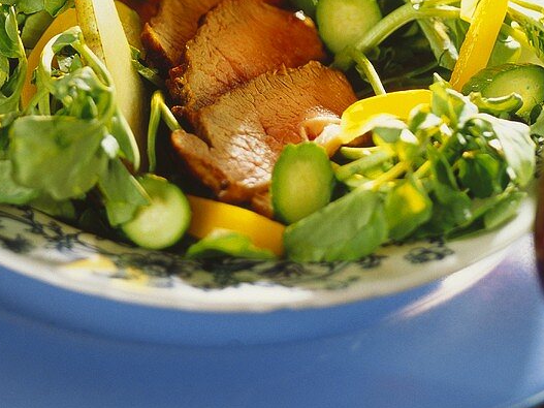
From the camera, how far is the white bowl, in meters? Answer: The depth is 0.490 m.
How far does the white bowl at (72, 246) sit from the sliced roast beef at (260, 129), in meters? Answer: They're about 0.079 m apart.
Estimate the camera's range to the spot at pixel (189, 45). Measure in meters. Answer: I'd estimate 0.563 m.
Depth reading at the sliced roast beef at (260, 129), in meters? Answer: The sliced roast beef at (260, 129) sits about 0.544 m away.
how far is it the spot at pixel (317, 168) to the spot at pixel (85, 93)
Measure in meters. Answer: Looks like 0.069 m.
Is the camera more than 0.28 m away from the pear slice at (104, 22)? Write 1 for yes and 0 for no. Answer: 1
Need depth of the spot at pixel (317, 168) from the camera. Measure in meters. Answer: Estimated at 0.510 m.
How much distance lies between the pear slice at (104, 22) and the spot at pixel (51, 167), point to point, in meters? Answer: Looks like 0.058 m.
